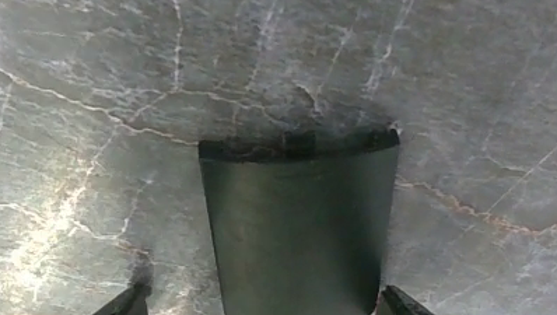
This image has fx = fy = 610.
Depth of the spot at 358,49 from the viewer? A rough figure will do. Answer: 11 cm.
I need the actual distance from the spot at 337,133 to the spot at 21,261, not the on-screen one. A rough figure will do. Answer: 8 cm.
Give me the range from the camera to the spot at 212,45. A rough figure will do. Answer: 10 cm.
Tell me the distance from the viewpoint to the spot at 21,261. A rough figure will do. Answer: 14 cm.
